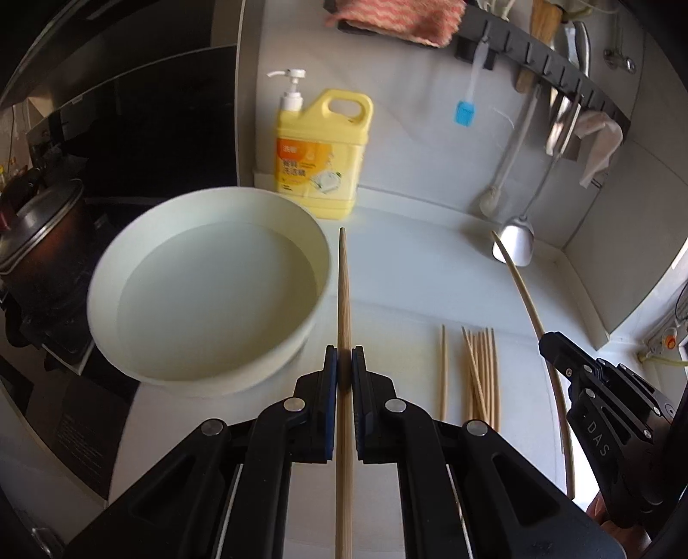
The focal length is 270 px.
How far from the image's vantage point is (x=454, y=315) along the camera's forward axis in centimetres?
33.9

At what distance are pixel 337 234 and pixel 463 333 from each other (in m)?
0.245

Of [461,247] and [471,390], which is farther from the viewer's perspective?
[461,247]

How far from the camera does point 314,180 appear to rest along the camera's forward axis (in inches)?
14.92

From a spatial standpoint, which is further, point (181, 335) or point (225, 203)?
point (225, 203)

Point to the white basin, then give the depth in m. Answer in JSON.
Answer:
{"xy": [207, 293], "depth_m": 0.277}

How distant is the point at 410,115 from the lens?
36.2 cm

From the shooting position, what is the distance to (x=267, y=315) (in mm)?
273

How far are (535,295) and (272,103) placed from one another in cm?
59.1

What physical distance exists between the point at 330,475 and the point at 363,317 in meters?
0.178

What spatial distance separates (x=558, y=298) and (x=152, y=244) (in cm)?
73.7

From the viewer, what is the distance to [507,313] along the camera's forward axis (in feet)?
1.178

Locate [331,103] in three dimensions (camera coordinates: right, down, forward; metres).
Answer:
(-0.019, -0.278, 0.329)

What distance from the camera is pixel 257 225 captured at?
365mm

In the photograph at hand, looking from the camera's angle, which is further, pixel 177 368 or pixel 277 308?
pixel 277 308

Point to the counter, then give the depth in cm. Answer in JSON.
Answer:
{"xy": [409, 275], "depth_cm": 37.7}

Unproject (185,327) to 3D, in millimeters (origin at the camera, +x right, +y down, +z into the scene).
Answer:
(-169, 42, 244)

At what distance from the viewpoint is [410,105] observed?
34.8 centimetres

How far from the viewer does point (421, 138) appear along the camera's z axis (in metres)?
0.391
